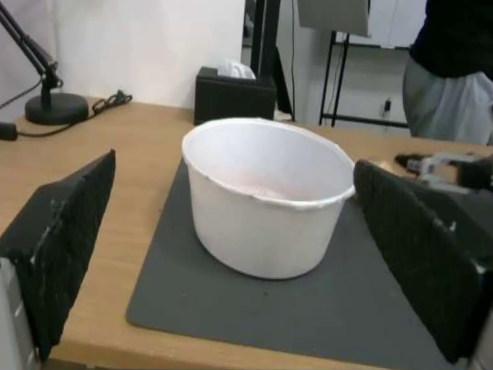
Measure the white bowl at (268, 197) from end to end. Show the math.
Physical size ~ 21.0 cm
Edge pixels: (268, 121), (268, 277)
Apparent size = 277 - 121 = 156 px
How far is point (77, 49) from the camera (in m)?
0.85
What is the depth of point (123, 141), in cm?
65.3
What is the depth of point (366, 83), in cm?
276.6
